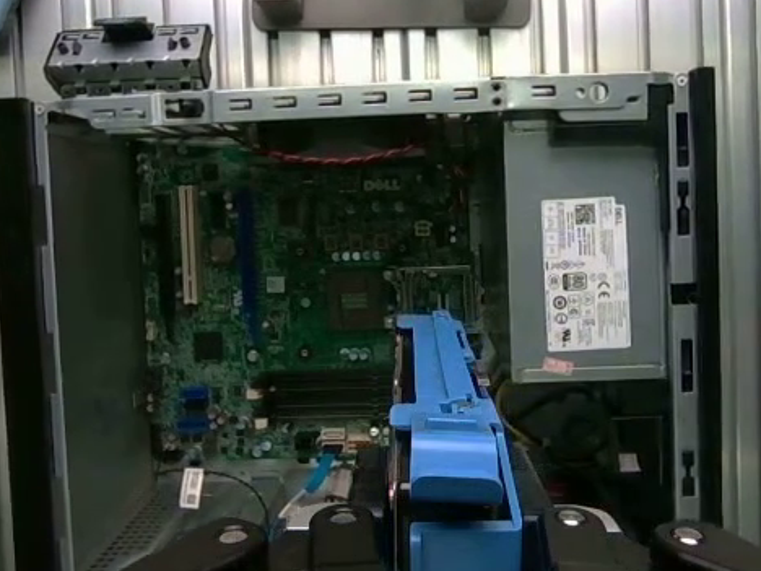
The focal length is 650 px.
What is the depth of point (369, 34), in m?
0.483
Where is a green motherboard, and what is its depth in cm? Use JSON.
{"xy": [283, 265], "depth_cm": 47.6}
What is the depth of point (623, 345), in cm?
32.8
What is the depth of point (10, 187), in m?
0.319
